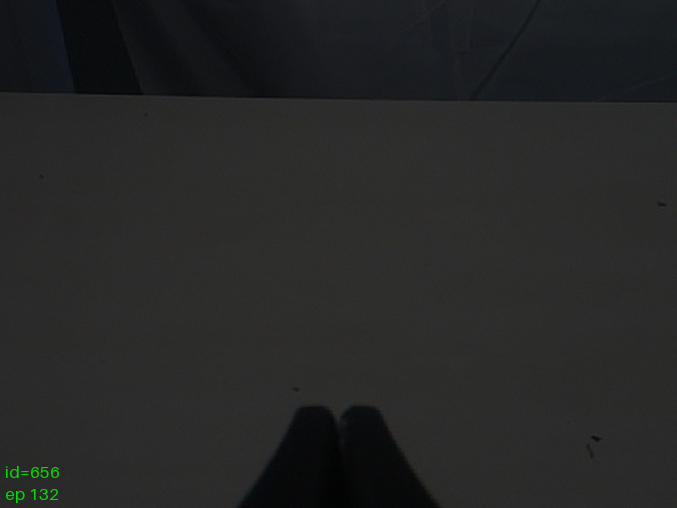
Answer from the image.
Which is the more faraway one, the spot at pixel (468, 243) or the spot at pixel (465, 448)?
The spot at pixel (468, 243)
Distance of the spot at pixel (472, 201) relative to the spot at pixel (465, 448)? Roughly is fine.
224 mm
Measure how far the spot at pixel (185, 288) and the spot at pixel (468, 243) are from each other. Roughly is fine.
177 mm
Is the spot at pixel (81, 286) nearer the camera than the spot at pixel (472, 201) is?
Yes
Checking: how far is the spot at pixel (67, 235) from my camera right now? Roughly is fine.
482 mm
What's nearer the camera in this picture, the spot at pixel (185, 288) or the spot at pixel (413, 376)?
The spot at pixel (413, 376)
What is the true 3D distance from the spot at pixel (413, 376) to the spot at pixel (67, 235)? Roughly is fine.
243 mm
